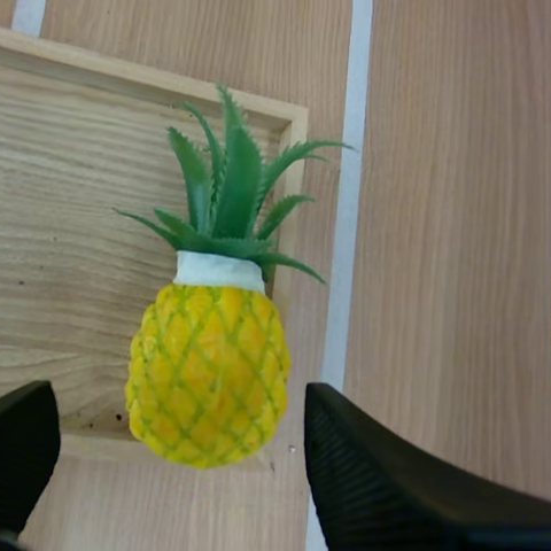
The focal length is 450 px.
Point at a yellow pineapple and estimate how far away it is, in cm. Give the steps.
Location: (208, 370)
Edge pixels: (156, 454), (252, 139)
Apparent size = √((252 − 156)² + (454 − 139)²) = 329 px
Actual size ≈ 10.9 cm
Distance = focal length × actual size ÷ apparent size = 450 × 10.9 ÷ 329 = 14.9 cm
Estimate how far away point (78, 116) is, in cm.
19.2
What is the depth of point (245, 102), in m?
0.196
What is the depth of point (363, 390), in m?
0.223
